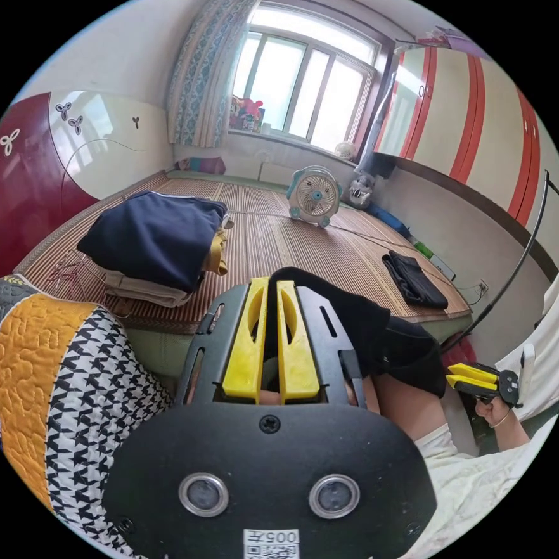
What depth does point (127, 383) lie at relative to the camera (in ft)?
0.70

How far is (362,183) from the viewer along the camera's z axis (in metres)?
1.96

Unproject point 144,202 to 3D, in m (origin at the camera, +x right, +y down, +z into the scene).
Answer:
(-0.365, -0.215, 0.375)

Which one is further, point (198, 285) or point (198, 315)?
point (198, 285)

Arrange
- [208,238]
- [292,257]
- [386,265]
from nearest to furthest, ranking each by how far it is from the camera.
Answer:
[208,238] → [292,257] → [386,265]

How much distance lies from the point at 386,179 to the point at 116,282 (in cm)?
282.2

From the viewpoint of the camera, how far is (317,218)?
3.563 ft

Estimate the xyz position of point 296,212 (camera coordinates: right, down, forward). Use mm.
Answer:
(109, -416, 1056)

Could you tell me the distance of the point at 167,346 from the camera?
0.34 metres

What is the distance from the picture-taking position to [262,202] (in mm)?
1231

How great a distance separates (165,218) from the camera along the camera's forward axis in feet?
1.23

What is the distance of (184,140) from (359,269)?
2.04 m

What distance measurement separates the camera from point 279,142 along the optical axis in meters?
1.69

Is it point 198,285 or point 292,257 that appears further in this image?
point 292,257

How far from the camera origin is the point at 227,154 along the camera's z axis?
165.3 centimetres

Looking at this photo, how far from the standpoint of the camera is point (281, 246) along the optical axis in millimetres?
774

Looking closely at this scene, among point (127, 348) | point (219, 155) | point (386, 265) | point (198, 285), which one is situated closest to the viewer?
point (127, 348)

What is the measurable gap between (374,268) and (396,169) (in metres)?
1.96

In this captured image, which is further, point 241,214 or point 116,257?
point 241,214

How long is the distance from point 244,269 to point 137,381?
44.8 cm

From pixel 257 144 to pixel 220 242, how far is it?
1.83 meters

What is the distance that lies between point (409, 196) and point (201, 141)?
2413 mm

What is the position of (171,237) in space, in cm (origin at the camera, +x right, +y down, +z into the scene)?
(-23.3, -9.2, 33.8)
